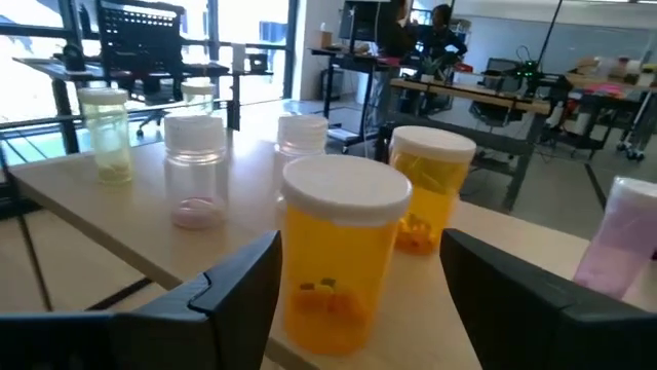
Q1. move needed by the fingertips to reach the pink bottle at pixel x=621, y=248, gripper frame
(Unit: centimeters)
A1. 13.7 centimetres right, then 3.5 centimetres down, then 5.2 centimetres forward.

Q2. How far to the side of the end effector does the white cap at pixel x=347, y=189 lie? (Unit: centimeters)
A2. 0.7 centimetres left.

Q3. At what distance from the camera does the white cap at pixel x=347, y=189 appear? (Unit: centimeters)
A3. ~10.4 centimetres.

